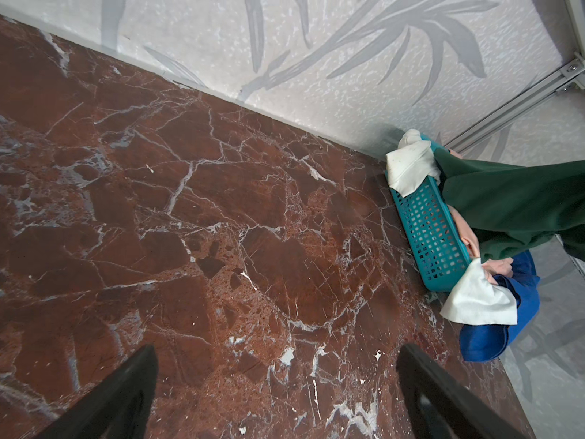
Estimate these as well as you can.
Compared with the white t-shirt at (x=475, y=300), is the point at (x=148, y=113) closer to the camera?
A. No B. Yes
B
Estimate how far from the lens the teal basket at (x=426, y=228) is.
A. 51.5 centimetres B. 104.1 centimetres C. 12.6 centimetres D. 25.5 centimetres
A
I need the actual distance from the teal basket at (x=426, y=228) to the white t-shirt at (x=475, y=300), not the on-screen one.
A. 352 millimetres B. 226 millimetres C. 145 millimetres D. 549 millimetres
C
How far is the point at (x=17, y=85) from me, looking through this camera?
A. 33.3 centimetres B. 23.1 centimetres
B
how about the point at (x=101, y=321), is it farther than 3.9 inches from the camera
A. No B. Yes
B
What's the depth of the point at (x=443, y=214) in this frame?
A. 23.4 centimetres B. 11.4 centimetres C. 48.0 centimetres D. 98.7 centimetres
C
